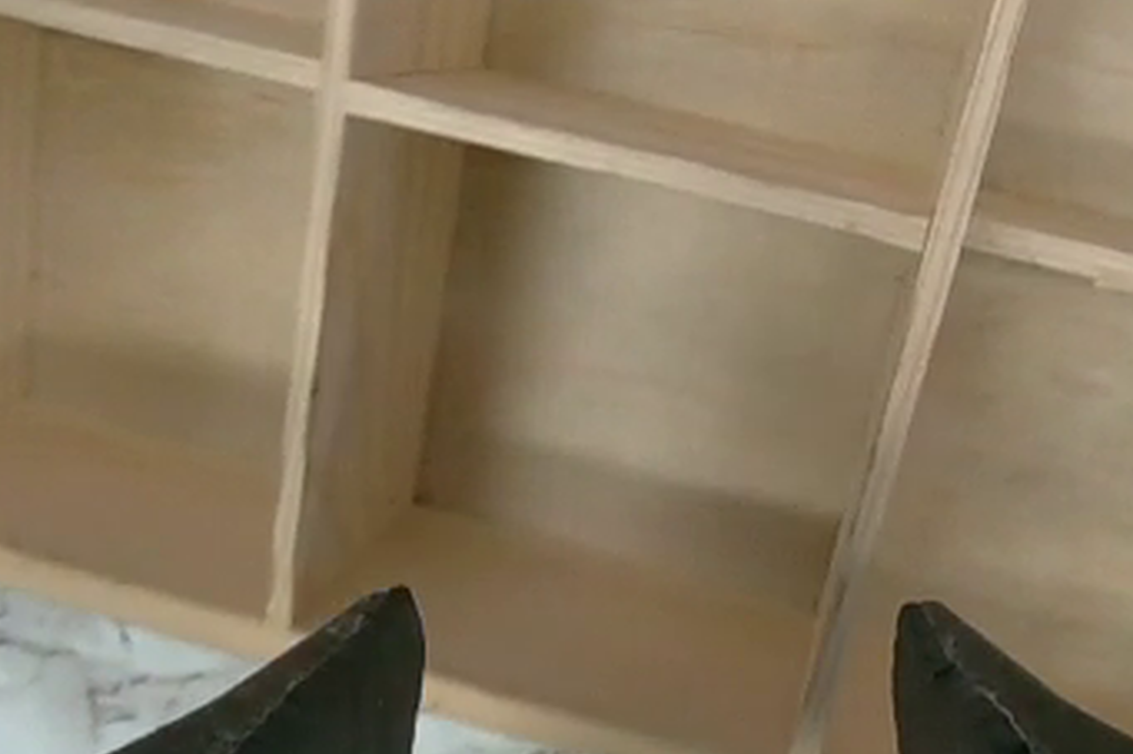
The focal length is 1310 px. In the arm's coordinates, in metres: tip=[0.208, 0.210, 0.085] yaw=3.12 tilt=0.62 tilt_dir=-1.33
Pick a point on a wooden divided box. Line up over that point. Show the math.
Wooden divided box: at (679, 164)
Going straight down, the gripper lands at: (749, 466)
Offset right in the picture ≈ 0.000 m
Offset up in the picture ≈ 0.052 m
Picture right, in the arm's axes = (cos(yaw), sin(yaw)) = (cos(3.12), sin(3.12)) = (-1.000, 0.022)
Picture up, in the arm's axes = (-sin(yaw), cos(yaw)) = (-0.022, -1.000)
Move = offset right × picture right + offset up × picture up = 0.000 × (-1.000, 0.022) + 0.052 × (-0.022, -1.000) = (-0.001, -0.052) m
Goal = tip + move = (0.208, 0.210) + (-0.001, -0.052) = (0.207, 0.158) m
Length of the move = √((-0.001)² + (-0.052)²) = 0.052 m
Already lined up (within 0.02 m)? 0.052 ≥ 0.02, so no
